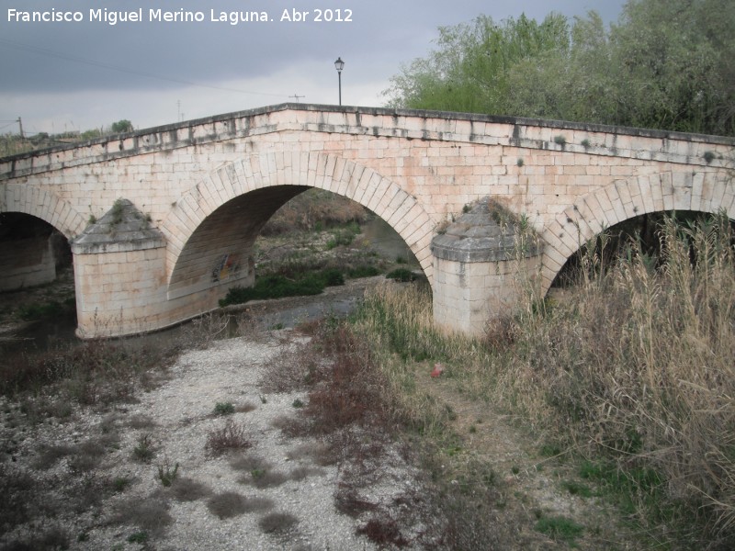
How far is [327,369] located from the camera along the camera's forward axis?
9.14m

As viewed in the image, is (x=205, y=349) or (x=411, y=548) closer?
(x=411, y=548)

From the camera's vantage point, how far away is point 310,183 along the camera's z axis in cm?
1147

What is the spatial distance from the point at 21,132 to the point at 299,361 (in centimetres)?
2012

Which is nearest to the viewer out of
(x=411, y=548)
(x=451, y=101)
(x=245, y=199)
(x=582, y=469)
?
(x=411, y=548)

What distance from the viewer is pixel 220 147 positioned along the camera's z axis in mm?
11977

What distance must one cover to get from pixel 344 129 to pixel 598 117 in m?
5.33

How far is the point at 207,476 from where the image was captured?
245 inches

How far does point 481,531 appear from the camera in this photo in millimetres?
4957

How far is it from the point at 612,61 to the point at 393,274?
7.77 metres

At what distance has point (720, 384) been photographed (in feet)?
15.7

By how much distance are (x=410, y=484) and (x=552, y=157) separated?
6.01 metres

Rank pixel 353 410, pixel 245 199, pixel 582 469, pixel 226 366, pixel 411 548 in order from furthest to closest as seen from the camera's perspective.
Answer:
pixel 245 199
pixel 226 366
pixel 353 410
pixel 582 469
pixel 411 548

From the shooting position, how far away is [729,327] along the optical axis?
16.9ft

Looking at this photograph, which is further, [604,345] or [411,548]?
[604,345]

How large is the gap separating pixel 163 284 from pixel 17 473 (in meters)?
6.85

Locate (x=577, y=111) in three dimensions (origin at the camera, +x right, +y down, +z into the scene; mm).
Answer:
(4439, -3467, 12961)

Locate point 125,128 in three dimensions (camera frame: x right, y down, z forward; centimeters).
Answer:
(-1348, -821, 3412)

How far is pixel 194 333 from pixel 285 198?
4034 mm

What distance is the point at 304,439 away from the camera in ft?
22.9

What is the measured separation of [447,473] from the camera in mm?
6008

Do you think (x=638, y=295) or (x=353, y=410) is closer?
(x=638, y=295)

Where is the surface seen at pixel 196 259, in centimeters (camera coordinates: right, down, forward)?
(-380, -36, 1358)
